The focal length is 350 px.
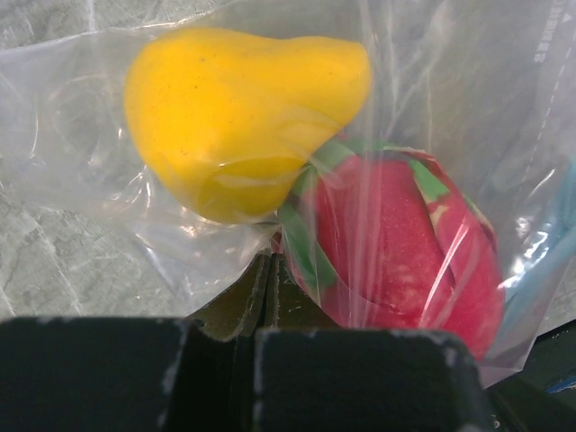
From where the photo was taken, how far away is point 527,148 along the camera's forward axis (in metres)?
0.216

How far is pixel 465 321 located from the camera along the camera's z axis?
0.513 feet

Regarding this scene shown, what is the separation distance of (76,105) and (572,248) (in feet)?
1.066

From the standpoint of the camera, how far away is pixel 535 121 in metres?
0.209

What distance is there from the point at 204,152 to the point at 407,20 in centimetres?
12.8

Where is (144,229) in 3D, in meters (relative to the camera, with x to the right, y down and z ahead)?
(-0.082, 0.007, 0.203)

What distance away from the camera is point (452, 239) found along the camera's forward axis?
154 millimetres

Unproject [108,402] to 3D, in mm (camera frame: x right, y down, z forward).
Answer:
(-15, 15, 29)

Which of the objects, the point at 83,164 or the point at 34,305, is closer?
the point at 83,164

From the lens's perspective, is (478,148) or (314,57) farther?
(478,148)

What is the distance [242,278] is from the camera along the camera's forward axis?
0.111 m

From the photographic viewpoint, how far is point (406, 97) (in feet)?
0.631

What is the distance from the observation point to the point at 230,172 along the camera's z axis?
0.438 ft

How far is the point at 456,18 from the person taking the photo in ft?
0.588

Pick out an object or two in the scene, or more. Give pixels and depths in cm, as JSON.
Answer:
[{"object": "yellow fruit", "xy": [235, 108], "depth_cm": 12.7}, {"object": "red fruit", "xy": [396, 244], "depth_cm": 15.2}]

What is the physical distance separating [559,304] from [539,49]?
0.198m

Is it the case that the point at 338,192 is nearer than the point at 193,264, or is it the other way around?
the point at 338,192

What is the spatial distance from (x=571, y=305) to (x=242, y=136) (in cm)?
30.4
